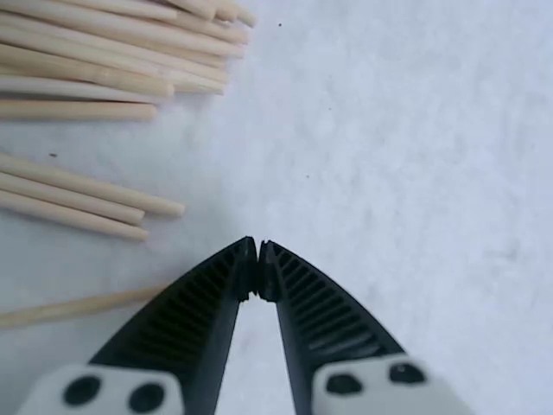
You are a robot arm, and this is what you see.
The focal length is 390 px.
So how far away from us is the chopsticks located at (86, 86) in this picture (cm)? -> 14.5 cm
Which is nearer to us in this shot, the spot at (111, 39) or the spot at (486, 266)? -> the spot at (111, 39)
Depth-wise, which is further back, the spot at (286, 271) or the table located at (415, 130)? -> the table located at (415, 130)
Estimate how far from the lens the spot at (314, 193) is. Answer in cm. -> 17.2 cm
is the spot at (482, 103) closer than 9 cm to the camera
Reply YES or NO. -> NO
